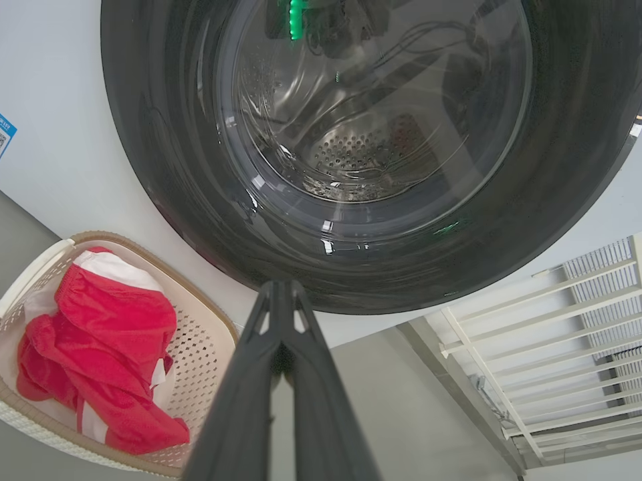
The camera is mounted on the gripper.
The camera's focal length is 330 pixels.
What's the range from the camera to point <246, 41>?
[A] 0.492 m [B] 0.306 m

B

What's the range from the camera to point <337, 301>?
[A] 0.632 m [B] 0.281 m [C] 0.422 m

C

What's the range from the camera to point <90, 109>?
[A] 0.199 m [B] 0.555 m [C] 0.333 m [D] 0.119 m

C

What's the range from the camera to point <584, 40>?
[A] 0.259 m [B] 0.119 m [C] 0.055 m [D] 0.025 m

A

